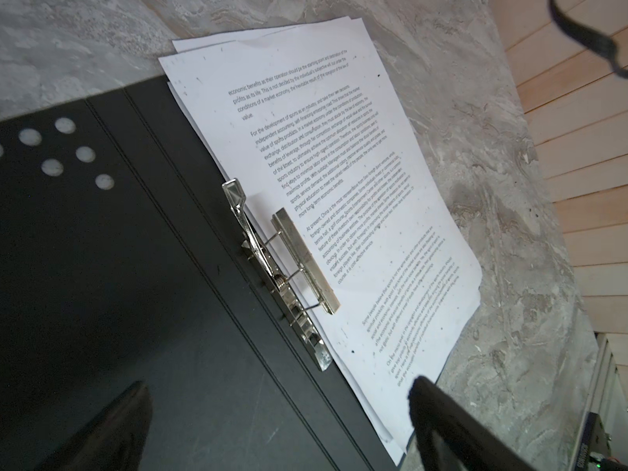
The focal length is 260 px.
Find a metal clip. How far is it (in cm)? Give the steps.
Position in the image: (302, 261)
Edge pixels: (266, 281), (311, 255)
Size in pixels = sqrt((311 - 266)^2 + (281 - 255)^2) = 52 px
Actual size ≈ 3.4 cm
Depth = focal length * actual size / size in pixels = 260 * 3.4 / 52 = 17.0 cm
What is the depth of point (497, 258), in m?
0.353
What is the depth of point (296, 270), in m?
0.183
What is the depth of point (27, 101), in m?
0.124
